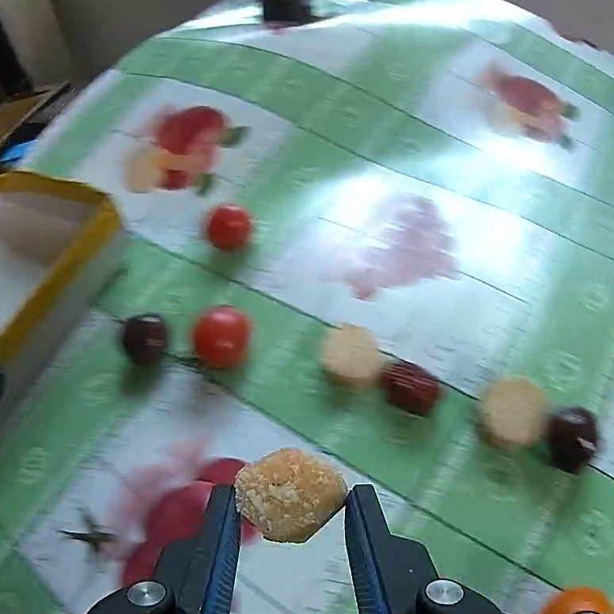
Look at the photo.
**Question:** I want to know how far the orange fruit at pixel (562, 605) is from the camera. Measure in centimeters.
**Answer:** The camera is 14cm from the orange fruit at pixel (562, 605).

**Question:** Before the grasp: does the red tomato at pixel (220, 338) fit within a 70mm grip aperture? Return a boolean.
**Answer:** True

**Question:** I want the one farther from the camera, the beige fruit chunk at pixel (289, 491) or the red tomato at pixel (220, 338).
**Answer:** The red tomato, it's more distant.

